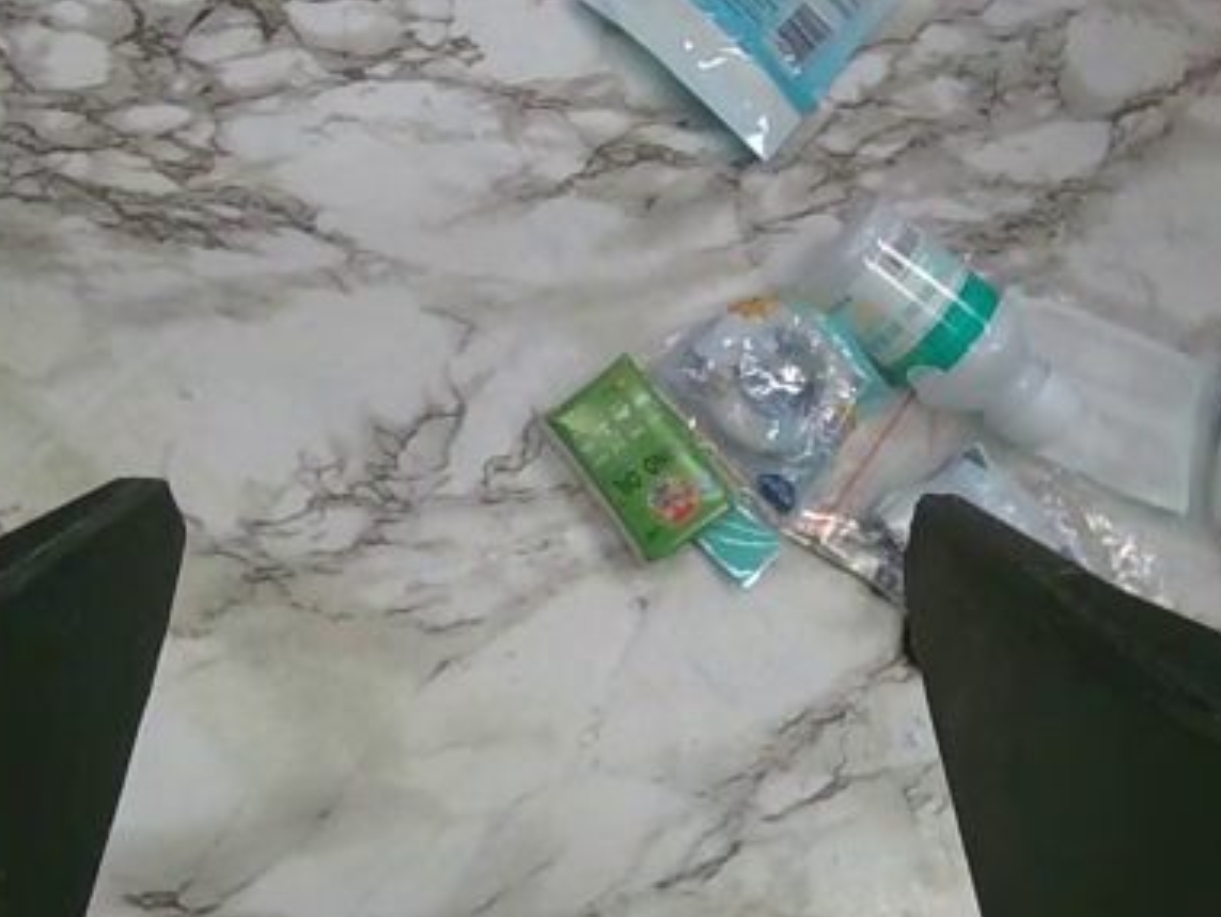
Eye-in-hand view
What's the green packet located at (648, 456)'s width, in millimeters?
35
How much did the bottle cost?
I can't tell what the bottle cost from the photo.
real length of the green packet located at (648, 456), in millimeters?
58
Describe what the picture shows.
Two dark gripper fingers reach over a marble-patterned surface with a green packet, a clear bottle with a green-and-white label, a blue pouch and several items in clear plastic packaging.
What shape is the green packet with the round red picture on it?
It is roughly rectangular.
